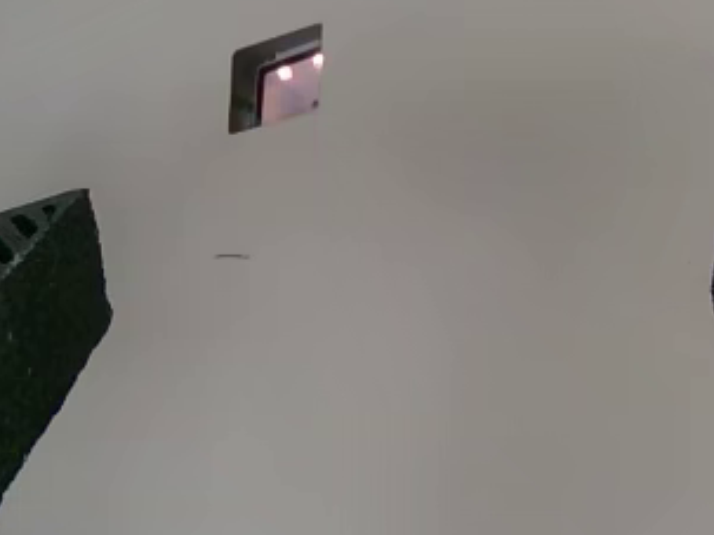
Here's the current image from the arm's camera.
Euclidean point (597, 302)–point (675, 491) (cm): 8.0
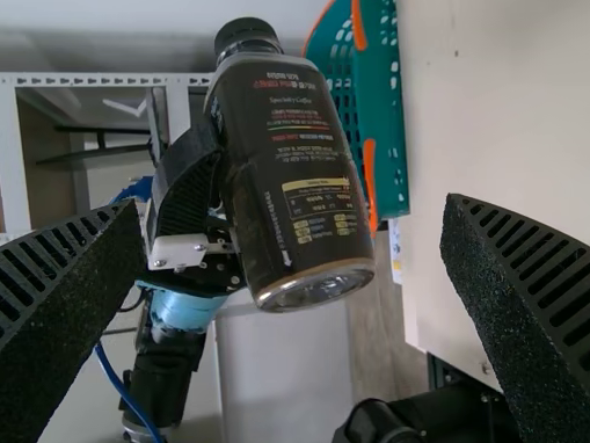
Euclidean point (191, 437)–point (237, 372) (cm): 42.0
